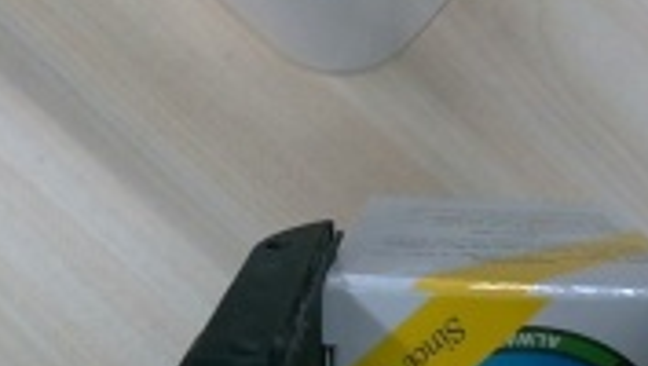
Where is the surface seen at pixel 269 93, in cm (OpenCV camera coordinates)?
(-1.6, -2.7, 25.0)

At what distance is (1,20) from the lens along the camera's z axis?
25.6 cm

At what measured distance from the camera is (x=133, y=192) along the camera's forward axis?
24.9 cm

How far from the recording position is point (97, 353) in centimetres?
24.4

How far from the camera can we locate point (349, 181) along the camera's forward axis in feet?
0.806

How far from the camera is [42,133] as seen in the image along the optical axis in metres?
0.252

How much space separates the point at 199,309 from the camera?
24.4 centimetres

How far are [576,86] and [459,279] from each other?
18.2 cm

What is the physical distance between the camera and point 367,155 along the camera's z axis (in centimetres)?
24.6

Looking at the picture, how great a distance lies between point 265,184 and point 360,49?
0.166 ft

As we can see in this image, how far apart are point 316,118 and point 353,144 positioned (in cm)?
1.4

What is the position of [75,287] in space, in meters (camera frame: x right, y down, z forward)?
(-0.072, 0.031, 0.247)

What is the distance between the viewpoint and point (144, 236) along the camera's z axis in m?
0.247

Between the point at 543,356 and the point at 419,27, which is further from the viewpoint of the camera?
the point at 419,27

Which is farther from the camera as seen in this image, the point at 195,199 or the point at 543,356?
the point at 195,199

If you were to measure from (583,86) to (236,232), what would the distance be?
0.117 m

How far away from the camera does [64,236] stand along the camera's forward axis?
0.815 ft

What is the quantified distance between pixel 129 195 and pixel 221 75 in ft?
0.149

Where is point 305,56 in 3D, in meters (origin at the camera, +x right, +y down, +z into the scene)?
(-0.005, -0.038, 0.249)

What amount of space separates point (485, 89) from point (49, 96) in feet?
0.430
